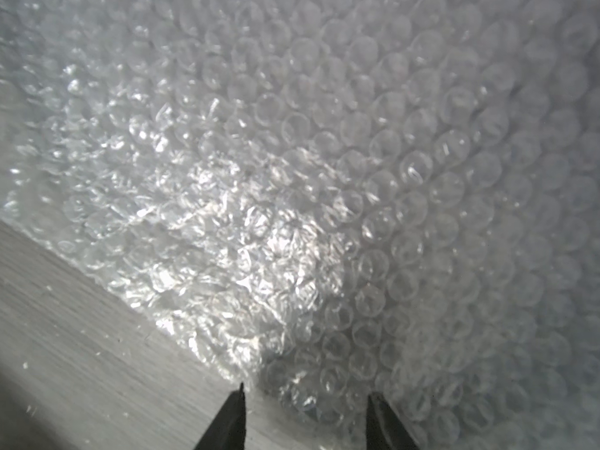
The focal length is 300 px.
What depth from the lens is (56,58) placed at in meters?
0.114

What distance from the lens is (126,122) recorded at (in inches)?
4.27

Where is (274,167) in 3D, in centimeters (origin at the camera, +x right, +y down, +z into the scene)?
(-0.8, -1.7, 9.7)

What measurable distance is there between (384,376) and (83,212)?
0.120m

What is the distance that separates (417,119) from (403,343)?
0.064 meters

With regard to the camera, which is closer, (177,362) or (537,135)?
(537,135)

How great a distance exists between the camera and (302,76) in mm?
94

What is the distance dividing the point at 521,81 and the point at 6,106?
17.8 cm

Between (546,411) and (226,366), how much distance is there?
0.334 ft

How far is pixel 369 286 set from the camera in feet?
0.306

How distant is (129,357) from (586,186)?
0.518 feet

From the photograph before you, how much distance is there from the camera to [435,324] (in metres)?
0.090

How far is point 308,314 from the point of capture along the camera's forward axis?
9.8 cm

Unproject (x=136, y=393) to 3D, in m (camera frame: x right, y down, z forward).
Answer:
(-0.062, 0.060, 0.115)

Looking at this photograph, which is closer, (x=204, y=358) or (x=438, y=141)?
(x=438, y=141)

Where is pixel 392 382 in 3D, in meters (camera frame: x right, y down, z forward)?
(0.030, 0.047, 0.093)

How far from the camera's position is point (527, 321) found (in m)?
0.084

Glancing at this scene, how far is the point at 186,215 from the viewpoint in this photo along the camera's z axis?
10.5 centimetres

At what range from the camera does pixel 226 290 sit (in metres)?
0.104

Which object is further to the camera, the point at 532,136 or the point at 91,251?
the point at 91,251
